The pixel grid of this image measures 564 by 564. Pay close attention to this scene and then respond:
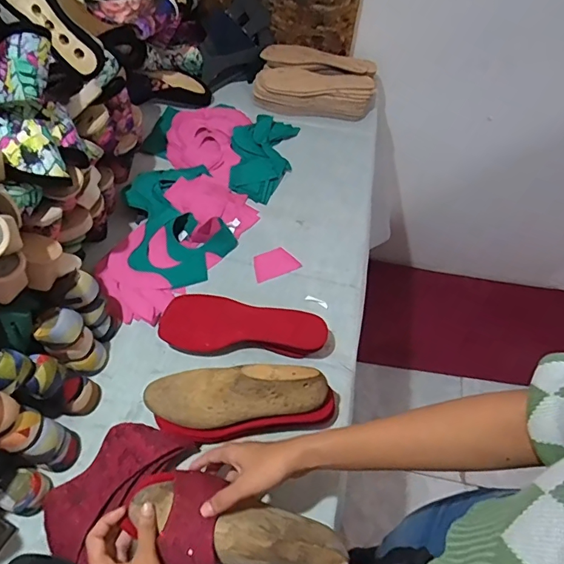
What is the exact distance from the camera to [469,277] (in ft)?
5.365

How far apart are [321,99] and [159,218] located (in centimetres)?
44.1

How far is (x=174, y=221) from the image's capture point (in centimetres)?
78.5

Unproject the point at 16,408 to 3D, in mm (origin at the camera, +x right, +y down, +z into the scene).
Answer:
(-313, 148, 545)

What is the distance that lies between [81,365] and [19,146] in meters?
0.308

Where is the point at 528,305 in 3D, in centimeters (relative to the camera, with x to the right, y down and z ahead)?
(82.1, 7.9, 155.8)

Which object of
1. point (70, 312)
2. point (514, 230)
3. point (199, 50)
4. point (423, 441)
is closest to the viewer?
point (423, 441)

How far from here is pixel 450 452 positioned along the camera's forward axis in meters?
0.412

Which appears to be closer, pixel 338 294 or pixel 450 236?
pixel 338 294

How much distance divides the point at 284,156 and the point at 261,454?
0.620m

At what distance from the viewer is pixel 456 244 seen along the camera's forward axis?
1516 millimetres

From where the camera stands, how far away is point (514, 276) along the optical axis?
1599 mm

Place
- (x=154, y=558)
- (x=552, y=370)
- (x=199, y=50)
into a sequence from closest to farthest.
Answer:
(x=552, y=370)
(x=154, y=558)
(x=199, y=50)

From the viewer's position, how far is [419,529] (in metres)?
0.606

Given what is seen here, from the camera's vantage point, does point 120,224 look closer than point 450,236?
Yes

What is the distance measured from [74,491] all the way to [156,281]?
0.324 metres

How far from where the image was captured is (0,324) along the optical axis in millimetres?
586

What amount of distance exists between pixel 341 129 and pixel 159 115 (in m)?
0.393

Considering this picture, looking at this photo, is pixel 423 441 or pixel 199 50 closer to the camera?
pixel 423 441

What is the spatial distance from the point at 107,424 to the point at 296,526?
30.4 centimetres

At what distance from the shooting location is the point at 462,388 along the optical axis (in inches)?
58.51

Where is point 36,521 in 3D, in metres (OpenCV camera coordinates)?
(-0.303, 0.295, 0.577)

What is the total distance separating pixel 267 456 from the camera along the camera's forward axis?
19.51 inches
